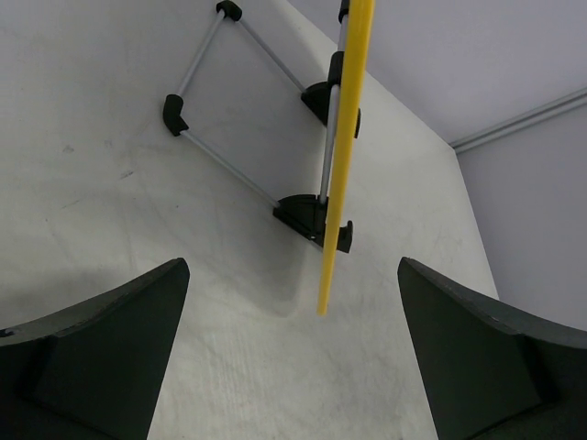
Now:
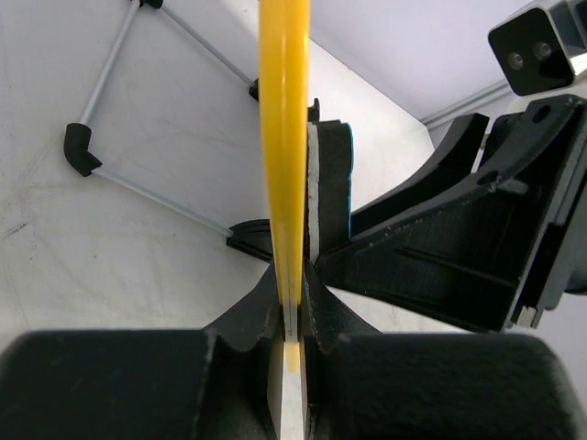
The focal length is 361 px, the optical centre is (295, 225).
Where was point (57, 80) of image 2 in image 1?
[159, 67]
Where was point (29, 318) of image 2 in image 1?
[131, 242]
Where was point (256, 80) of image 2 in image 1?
[306, 86]
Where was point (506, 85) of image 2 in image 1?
[537, 117]
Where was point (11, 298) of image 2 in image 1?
[120, 224]
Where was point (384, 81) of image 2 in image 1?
[418, 102]
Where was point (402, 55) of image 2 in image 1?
[437, 79]
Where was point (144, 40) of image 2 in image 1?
[222, 44]
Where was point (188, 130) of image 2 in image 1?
[250, 121]
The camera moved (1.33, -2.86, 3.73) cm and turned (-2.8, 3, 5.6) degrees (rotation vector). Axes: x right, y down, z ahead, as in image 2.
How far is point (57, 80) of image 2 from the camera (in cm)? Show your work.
Same point in image 1: (159, 67)
Lens distortion: small
Corrected for the turn = (159, 67) rotated by (2.8, -3, -5.6) degrees = (117, 57)
Parallax in x = 117 - 57 = 60 px
Pixels from centre = 117 - 295 = -178 px
Depth = (focal length · move right - pixels from centre · move ahead) / parallax = (361 · 1.33 - (-178) · 3.73) / 60 = (480.13 - (-663.94)) / 60 = 1144.07 / 60 = 19.1 cm
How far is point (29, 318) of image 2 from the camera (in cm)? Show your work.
Same point in image 1: (131, 242)
Lens distortion: small
Corrected for the turn = (131, 242) rotated by (2.8, -3, -5.6) degrees = (110, 242)
Parallax in x = 110 - 29 = 81 px
Pixels from centre = 110 - 295 = -185 px
Depth = (focal length · move right - pixels from centre · move ahead) / parallax = (361 · 1.33 - (-185) · 3.73) / 81 = (480.13 - (-690.05)) / 81 = 1170.18 / 81 = 14.4 cm
